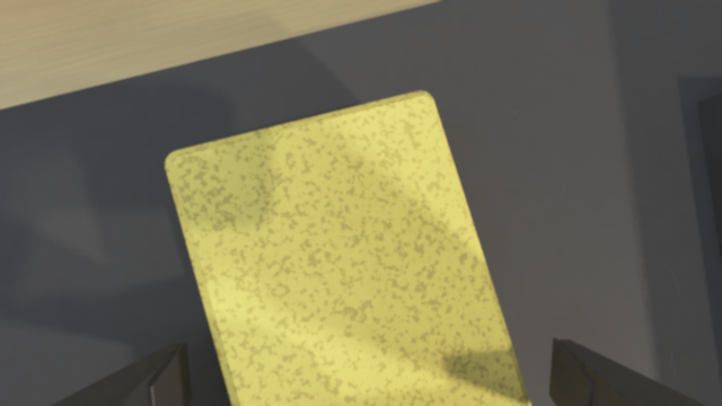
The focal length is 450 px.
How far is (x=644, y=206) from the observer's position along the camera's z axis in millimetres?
162

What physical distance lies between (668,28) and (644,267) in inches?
3.64

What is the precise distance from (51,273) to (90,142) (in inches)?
1.52

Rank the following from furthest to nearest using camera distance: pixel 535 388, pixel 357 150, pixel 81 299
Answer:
pixel 535 388 > pixel 81 299 > pixel 357 150

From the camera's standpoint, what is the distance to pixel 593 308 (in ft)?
0.51

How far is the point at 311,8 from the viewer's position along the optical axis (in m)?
0.15

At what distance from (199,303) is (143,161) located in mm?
45

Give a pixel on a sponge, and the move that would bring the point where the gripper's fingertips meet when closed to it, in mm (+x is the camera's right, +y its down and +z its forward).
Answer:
(344, 264), offset (-6, -28, -13)

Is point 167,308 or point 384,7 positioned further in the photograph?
point 384,7

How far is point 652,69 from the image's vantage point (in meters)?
0.17

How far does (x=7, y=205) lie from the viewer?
0.13m

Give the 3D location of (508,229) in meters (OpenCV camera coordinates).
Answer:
(0.049, 0.009, 0.152)

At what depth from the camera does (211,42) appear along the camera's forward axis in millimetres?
143

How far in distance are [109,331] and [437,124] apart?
10.6 centimetres

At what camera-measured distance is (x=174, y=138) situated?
13.6 centimetres

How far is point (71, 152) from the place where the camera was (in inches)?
5.13

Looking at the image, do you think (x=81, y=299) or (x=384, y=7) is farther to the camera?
(x=384, y=7)

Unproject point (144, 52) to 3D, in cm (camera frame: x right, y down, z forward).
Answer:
(-6.7, -4.6, 13.9)
